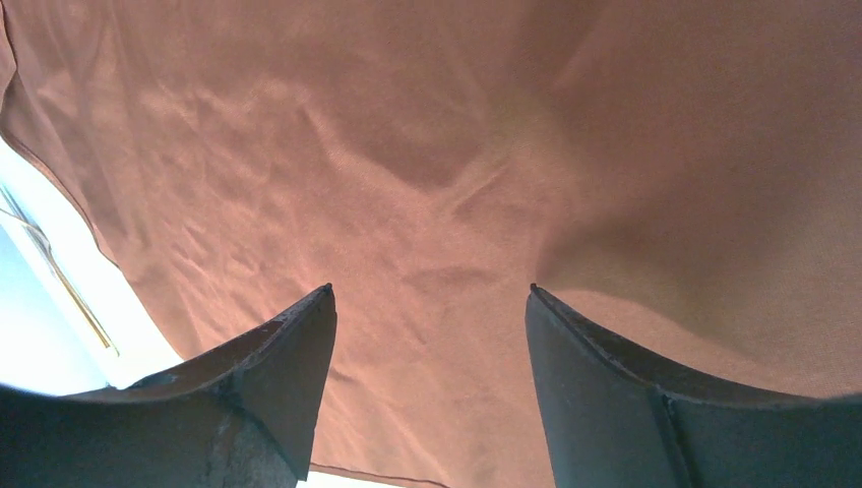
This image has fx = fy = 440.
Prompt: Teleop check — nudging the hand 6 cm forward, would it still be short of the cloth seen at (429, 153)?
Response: No

